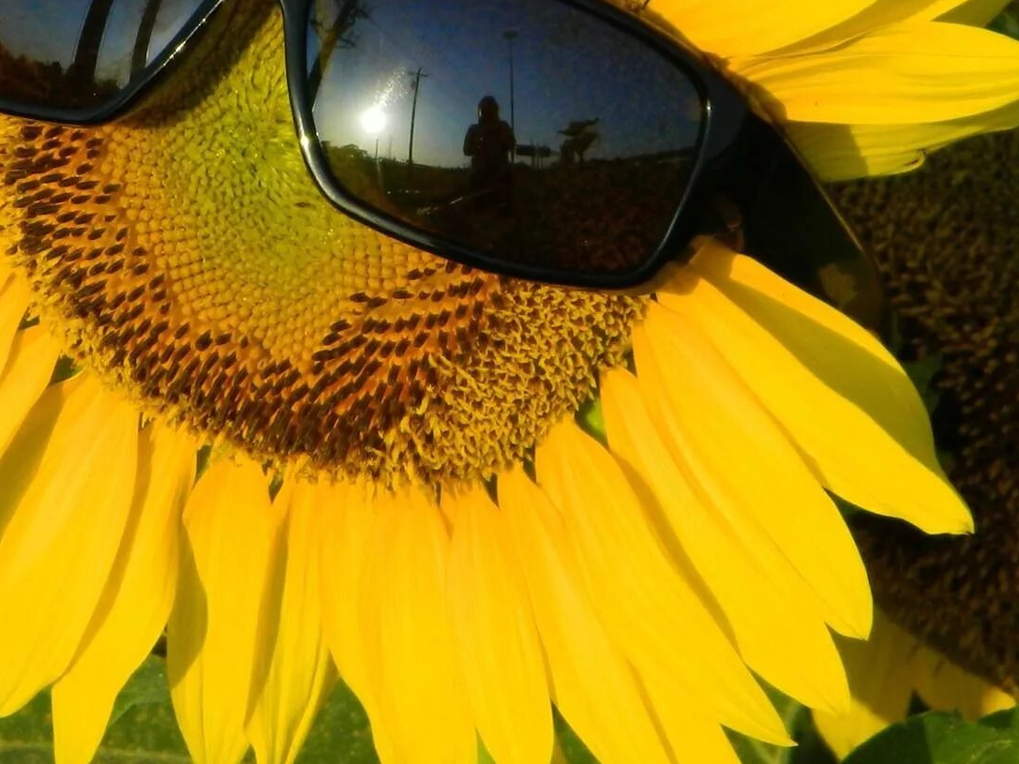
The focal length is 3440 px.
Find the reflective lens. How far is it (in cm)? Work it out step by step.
Location: (500, 114)
Edge pixels: (312, 30), (681, 199)
Apparent size = √((681 − 312)² + (199 − 30)²) = 406 px
True size ≈ 6.4 cm
Depth = focal length × true size / apparent size = 3440 × 6.4 / 406 = 54.2 cm
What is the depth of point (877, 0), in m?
0.53
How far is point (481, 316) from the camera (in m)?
0.57
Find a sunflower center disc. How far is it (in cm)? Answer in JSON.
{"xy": [232, 176], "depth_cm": 57.1}
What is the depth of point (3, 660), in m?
0.58
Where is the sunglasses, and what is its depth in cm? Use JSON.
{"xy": [369, 67], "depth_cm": 54.9}
